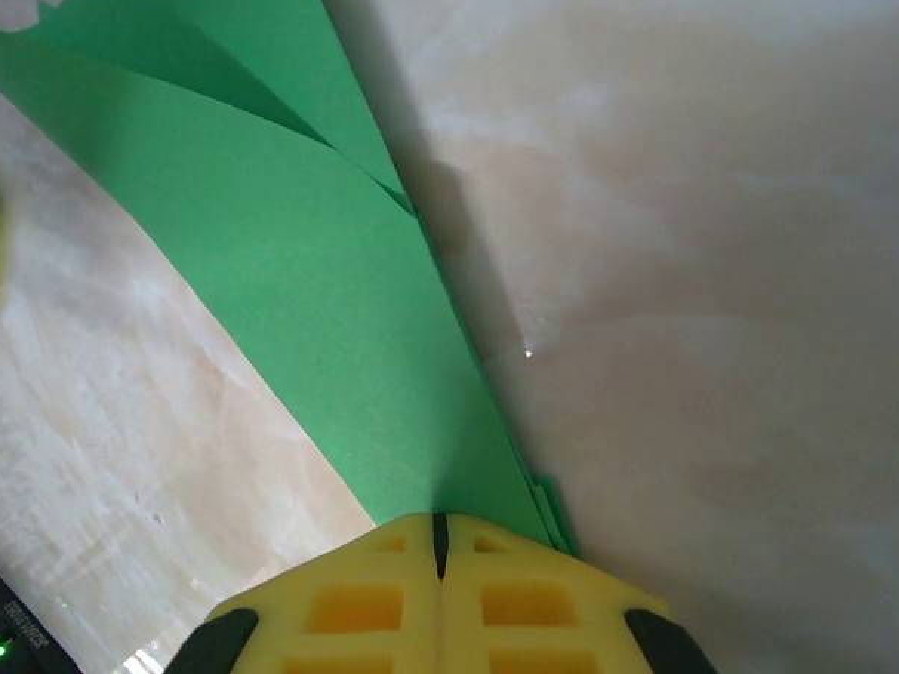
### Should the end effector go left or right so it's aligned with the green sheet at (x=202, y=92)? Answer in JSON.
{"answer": "left"}

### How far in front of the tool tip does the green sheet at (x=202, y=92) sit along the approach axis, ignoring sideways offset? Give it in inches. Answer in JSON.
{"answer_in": 1.1}

